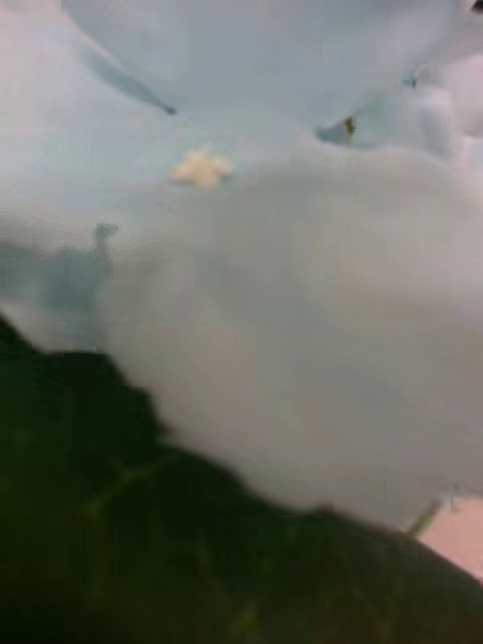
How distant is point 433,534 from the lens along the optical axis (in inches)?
7.66
